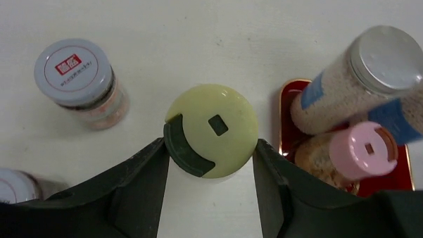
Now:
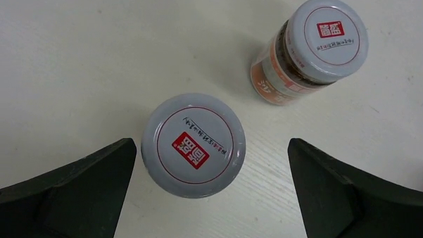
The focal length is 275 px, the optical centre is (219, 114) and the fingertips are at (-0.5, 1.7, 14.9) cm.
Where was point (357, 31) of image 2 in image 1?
[92, 53]
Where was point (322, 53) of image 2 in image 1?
[67, 86]
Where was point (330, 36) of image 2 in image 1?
[70, 70]
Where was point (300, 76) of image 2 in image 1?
[73, 108]
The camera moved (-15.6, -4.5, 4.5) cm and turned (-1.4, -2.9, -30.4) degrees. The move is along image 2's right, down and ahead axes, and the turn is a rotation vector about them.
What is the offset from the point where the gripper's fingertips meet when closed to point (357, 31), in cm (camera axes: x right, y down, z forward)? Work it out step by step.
Match in image 1: (92, 53)
Lens distortion: small
With the camera's turn undone = (92, 53) rotated by (1.4, 2.9, 30.4) degrees = (156, -5)
Parallax in x = 156 - 357 = -201 px
Pixels from centre = 156 - 219 = -63 px
Depth = (focal length * move right - pixels from centre * move ahead) / parallax = (275 * (-15.6) - (-63) * 4.5) / (-201) = (-4290 - (-283.5)) / (-201) = -4006.5 / (-201) = 19.9 cm
Right of the camera = (x - centre x) * depth / focal length = (357 - 219) * 19.9 / 275 = 10.0 cm
Down from the camera = (y - centre y) * depth / focal length = (31 - 114) * 19.9 / 275 = -6.0 cm
Offset = (right, down, depth) - fingertips = (10.0, -6.0, 19.9) - (-0.5, 1.7, 14.9) = (10.5, -7.7, 5.0) cm
Between the fingers? no
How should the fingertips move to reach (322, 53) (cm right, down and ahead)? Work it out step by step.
Match in image 1: (67, 86)
Lens distortion: small
With the camera's turn undone = (67, 86) rotated by (1.4, 2.9, 30.4) degrees = (119, 12)
Parallax in x = 119 - 322 = -203 px
Pixels from centre = 119 - 219 = -100 px
Depth = (focal length * move right - pixels from centre * move ahead) / parallax = (275 * (-15.6) - (-100) * 4.5) / (-203) = (-4290 - (-450)) / (-203) = -3840 / (-203) = 18.9 cm
Right of the camera = (x - centre x) * depth / focal length = (322 - 219) * 18.9 / 275 = 7.1 cm
Down from the camera = (y - centre y) * depth / focal length = (53 - 114) * 18.9 / 275 = -4.2 cm
Offset = (right, down, depth) - fingertips = (7.1, -4.2, 18.9) - (-0.5, 1.7, 14.9) = (7.6, -5.9, 4.0) cm
Between the fingers? no
